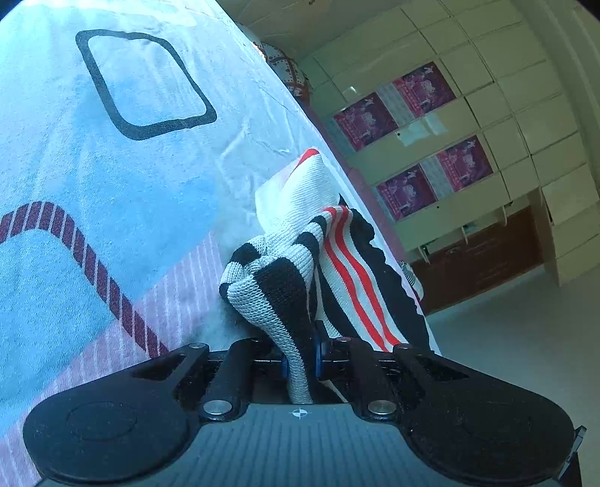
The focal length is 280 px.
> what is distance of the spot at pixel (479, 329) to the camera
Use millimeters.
2751
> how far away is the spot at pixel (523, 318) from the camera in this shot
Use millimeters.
2365
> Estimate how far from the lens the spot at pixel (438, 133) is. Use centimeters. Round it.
204
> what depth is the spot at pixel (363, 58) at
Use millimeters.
1889
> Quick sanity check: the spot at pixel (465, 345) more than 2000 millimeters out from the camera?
Yes.
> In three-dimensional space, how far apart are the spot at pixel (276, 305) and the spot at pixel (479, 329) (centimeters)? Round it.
346
